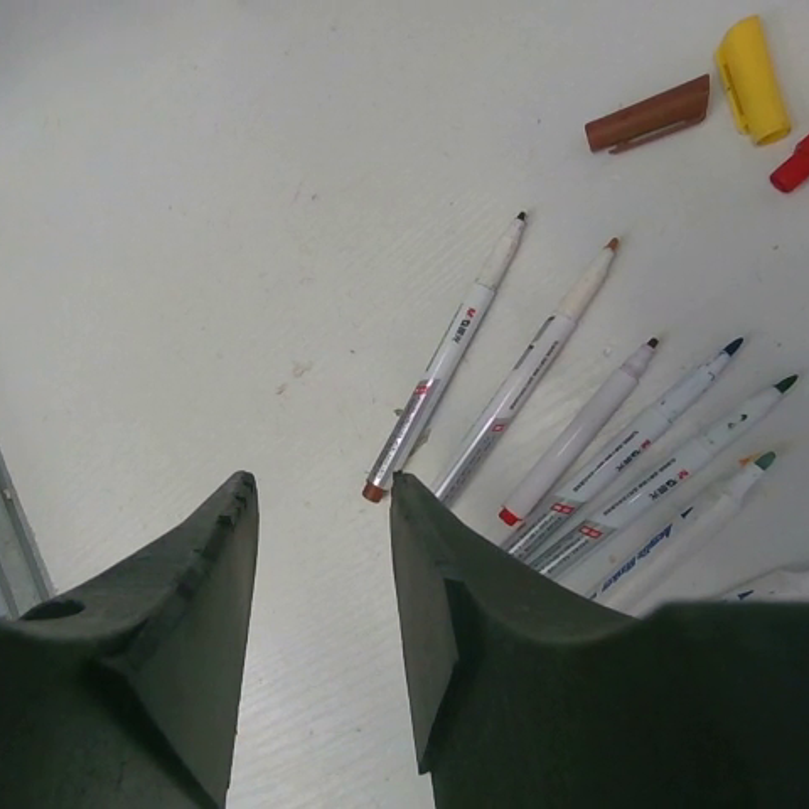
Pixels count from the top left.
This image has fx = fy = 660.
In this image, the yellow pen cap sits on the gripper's right.
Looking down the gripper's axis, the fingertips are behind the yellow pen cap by 15.0 cm.
